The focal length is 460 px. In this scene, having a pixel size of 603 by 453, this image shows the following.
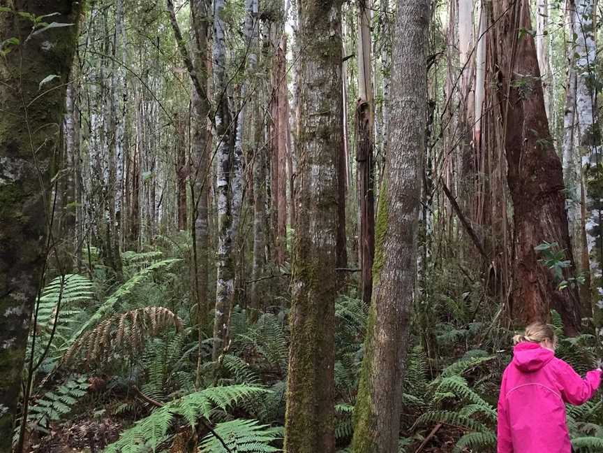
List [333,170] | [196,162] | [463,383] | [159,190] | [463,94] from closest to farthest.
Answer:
[333,170] < [463,383] < [196,162] < [463,94] < [159,190]

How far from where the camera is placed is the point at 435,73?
754cm

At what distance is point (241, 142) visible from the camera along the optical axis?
19.1 feet

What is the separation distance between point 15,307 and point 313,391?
178 centimetres

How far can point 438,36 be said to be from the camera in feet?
21.7

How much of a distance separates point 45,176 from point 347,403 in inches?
134

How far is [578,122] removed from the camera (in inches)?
193

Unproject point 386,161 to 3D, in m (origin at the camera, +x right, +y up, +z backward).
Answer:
(0.61, 0.46, -3.24)

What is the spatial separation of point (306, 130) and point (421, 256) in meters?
3.27

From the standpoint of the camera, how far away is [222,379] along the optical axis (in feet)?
13.7

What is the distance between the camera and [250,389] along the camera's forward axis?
3176 millimetres

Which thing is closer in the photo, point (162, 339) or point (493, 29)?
point (162, 339)

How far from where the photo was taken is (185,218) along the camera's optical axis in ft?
51.3

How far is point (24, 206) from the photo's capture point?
209cm

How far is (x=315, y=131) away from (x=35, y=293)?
1846mm

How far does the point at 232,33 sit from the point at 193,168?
357cm

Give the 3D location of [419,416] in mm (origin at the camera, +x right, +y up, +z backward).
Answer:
(1153, -1864, -4492)

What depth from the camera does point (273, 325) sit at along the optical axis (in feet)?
19.0

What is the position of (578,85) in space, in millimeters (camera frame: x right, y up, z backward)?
(3114, 1582, -5156)

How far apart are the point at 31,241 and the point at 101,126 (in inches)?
392

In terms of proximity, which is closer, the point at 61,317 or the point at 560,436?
the point at 560,436

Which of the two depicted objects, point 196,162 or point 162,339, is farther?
point 196,162

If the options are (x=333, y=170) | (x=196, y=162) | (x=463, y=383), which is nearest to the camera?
(x=333, y=170)
